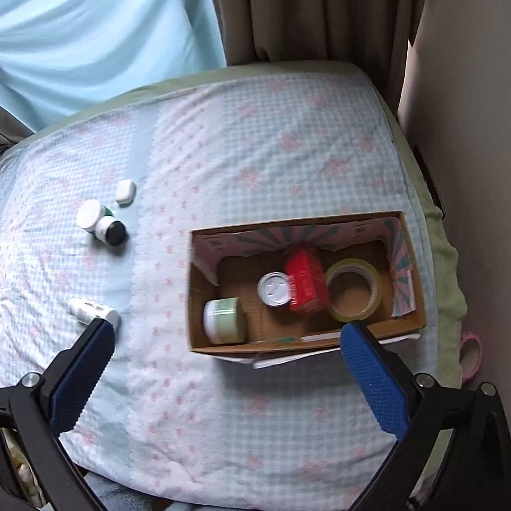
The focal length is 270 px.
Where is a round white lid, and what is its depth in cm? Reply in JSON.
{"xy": [274, 285], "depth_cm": 39.5}
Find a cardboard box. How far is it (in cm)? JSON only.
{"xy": [230, 257], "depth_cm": 46.2}
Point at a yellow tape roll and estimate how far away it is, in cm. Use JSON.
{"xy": [362, 267], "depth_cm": 36.9}
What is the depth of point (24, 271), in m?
0.579
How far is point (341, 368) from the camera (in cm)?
35.6
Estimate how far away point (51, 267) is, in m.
0.561
